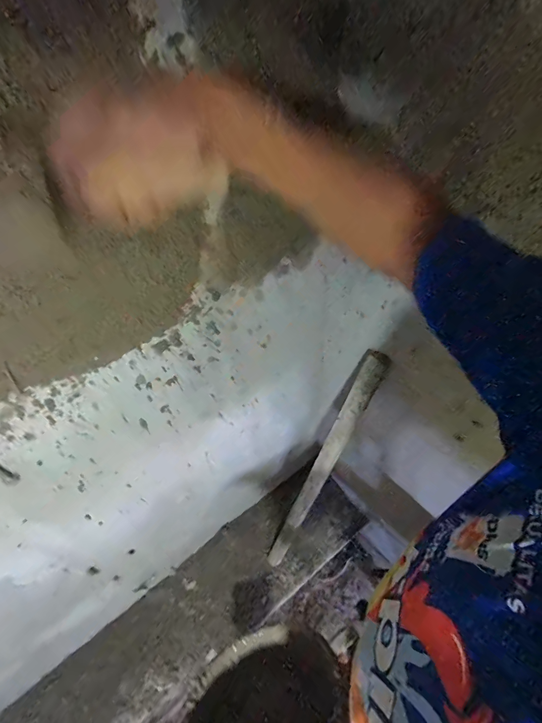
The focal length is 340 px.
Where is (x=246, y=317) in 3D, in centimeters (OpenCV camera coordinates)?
(-7.0, -12.6, 97.1)

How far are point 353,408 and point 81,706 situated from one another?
1.948 m

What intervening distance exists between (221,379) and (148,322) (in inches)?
14.02

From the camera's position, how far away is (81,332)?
0.687m

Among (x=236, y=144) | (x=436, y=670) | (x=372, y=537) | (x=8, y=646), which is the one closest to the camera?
(x=436, y=670)

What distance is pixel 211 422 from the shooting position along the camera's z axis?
3.971ft

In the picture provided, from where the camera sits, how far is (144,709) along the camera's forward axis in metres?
1.653

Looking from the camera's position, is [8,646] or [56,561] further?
[8,646]

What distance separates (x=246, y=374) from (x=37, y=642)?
1.484m

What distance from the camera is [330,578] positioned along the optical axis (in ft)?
7.699

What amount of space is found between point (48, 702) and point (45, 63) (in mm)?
2459

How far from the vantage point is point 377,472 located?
4.881ft

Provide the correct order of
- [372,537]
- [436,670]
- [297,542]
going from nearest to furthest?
1. [436,670]
2. [297,542]
3. [372,537]

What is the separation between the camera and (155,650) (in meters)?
1.747

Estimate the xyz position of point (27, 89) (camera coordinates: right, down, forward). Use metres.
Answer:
(-0.307, -0.342, 0.431)

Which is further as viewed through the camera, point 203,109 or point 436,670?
point 203,109

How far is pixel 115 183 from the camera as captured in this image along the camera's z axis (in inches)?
10.40

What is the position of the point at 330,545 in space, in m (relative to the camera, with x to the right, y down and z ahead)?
(0.361, 1.124, 2.089)

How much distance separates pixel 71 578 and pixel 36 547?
299 mm

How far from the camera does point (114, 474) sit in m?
1.041

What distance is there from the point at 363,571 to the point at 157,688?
4.290 feet

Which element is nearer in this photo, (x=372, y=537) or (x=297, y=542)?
(x=297, y=542)

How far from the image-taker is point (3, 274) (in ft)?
1.777
